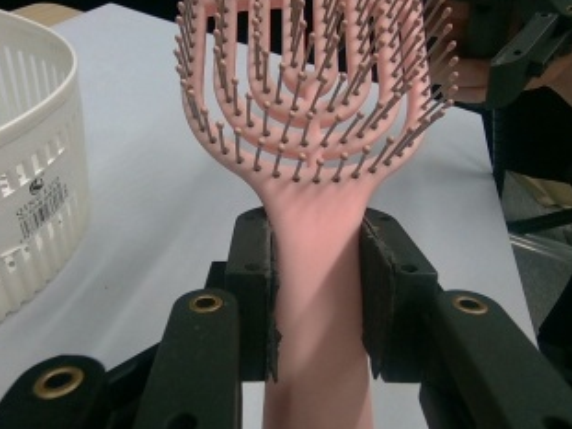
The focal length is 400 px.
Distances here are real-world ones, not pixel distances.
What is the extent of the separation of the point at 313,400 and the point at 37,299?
18.5 centimetres

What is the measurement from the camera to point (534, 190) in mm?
1635

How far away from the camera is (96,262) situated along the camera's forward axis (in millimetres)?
233

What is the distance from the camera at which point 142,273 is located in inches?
9.21

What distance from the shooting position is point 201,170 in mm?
315

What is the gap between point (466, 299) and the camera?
0.07m

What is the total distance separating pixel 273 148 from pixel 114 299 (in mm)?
176

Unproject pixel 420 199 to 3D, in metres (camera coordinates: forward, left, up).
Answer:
(0.344, -0.115, 0.013)

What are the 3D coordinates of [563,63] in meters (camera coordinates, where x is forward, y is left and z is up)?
(0.290, -0.200, 0.109)

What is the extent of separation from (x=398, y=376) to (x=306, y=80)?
0.204 feet

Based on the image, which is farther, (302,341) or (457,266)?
(457,266)

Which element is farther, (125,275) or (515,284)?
(515,284)

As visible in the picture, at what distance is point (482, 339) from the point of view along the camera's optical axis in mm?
61

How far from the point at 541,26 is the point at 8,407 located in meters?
0.21

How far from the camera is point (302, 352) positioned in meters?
0.08

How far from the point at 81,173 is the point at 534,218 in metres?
1.50

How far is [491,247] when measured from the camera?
31.8 cm

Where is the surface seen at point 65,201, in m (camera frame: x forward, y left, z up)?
(0.196, 0.110, 0.006)

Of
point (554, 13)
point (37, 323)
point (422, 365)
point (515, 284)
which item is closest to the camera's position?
point (422, 365)

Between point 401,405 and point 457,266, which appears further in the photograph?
point 457,266

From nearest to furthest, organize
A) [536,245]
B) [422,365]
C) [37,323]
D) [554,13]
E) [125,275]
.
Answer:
[422,365] → [554,13] → [37,323] → [125,275] → [536,245]

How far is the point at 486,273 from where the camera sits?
295mm
